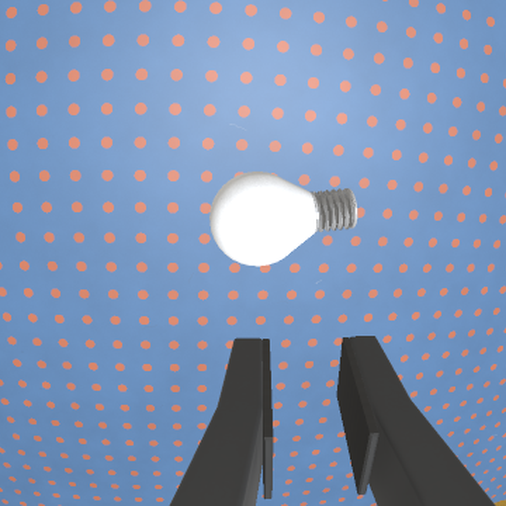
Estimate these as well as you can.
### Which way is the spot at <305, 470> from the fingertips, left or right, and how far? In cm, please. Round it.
Roughly 4 cm to the right for the spot at <305, 470>.

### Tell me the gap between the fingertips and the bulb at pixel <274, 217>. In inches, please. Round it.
Around 6 in, I'd say.

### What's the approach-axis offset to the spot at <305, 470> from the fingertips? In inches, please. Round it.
9 in forward.

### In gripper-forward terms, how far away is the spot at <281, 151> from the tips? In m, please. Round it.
The spot at <281, 151>: 0.21 m.

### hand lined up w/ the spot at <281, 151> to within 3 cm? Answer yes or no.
Yes.

